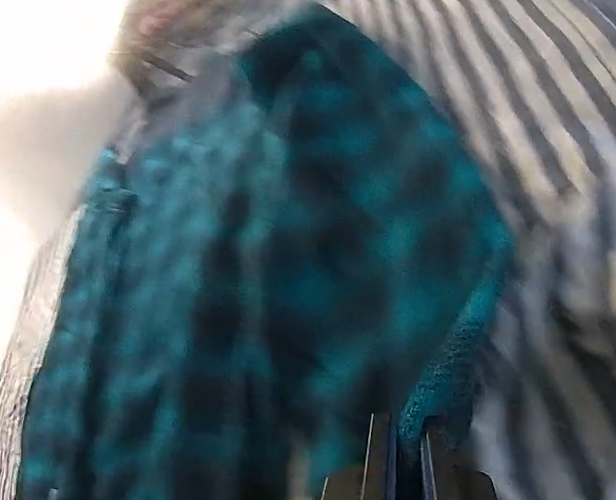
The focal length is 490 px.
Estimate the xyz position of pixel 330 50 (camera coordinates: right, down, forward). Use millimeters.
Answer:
(14, -168, 399)

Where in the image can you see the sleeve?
[451,351]

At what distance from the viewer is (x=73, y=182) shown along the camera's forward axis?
106.9cm

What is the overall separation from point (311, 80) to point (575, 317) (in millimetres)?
292

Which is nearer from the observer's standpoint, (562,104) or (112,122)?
(562,104)

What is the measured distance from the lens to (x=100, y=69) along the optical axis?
1247 mm

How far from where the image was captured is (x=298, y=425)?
0.24 meters

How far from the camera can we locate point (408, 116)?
31.1cm

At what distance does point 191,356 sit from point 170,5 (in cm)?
119.2

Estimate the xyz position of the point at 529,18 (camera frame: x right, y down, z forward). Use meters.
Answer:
(0.152, -0.173, 0.309)

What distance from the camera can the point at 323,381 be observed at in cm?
24.4

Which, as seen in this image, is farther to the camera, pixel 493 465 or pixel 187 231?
pixel 187 231

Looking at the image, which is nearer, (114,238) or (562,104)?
(562,104)

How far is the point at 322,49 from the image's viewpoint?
40.5cm

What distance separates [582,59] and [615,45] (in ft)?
0.08

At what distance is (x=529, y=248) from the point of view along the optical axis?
8.05 inches

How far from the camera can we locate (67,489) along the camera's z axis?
33.6 centimetres

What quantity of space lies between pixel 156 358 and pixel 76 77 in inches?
43.33
